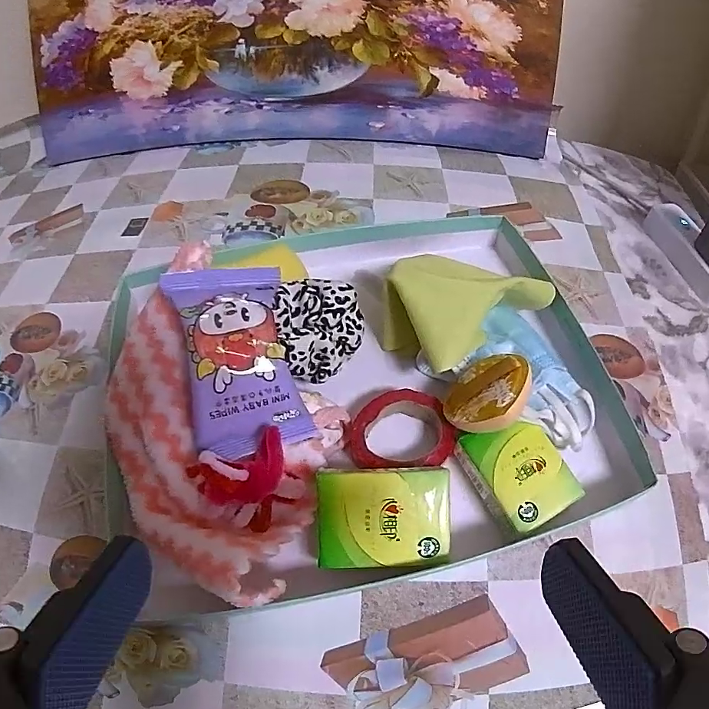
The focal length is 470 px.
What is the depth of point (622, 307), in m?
0.324
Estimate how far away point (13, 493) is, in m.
0.247
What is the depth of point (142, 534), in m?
0.216
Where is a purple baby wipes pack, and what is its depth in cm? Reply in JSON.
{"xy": [242, 388], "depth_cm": 21.9}
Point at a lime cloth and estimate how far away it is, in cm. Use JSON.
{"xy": [438, 301], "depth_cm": 25.4}
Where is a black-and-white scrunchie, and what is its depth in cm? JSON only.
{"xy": [318, 315], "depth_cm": 25.6}
